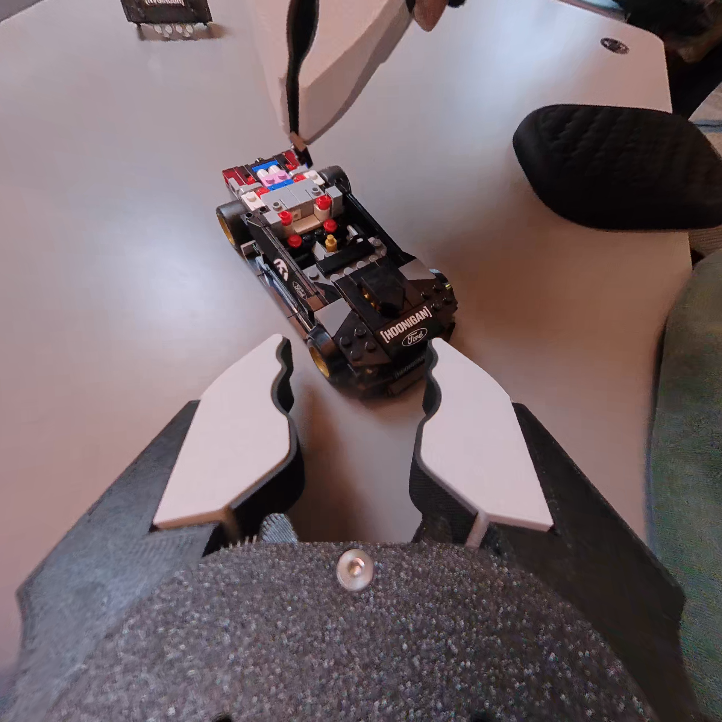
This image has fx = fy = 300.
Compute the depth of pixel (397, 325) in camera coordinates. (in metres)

0.137

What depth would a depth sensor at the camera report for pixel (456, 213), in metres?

0.218

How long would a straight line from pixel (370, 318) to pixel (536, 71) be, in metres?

0.374

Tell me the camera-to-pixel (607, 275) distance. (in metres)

0.213

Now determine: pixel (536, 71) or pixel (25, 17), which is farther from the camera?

pixel (536, 71)

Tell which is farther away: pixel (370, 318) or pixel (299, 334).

pixel (299, 334)

